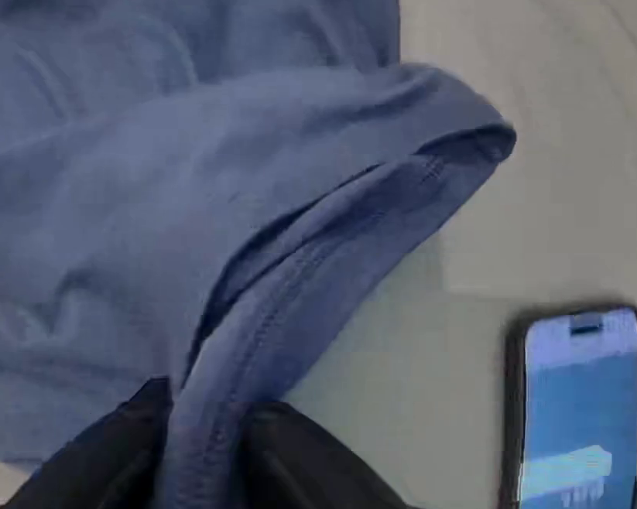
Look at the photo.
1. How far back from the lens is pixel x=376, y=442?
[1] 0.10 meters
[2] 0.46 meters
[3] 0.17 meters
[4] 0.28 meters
3
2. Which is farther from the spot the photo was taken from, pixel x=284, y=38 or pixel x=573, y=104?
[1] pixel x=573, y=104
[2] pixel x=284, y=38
1
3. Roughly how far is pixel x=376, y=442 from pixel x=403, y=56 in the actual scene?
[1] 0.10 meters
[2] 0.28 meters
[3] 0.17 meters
3
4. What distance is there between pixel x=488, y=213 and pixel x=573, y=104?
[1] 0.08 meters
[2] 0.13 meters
1
